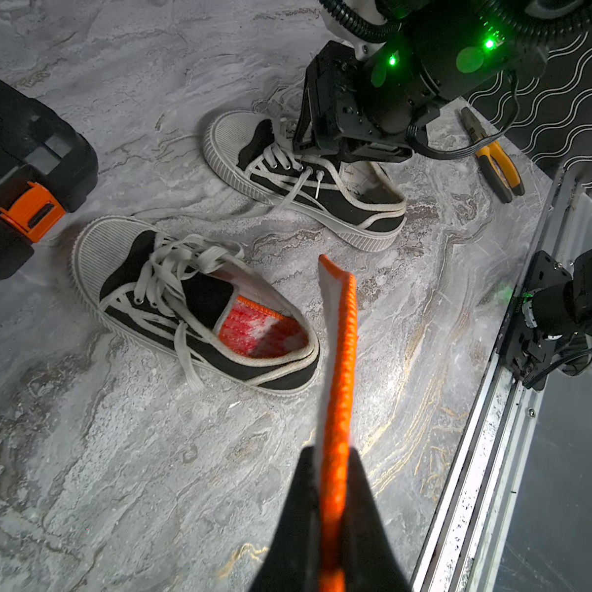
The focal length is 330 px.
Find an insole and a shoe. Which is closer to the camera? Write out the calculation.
Insole: pixel (260, 334), depth ≈ 30.0 cm
Shoe: pixel (178, 294), depth ≈ 27.0 cm
Comparison: 27.0 < 30.0
Closer to the camera: shoe
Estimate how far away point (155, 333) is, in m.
0.277
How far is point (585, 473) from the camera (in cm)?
43.3
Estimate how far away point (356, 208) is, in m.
0.404
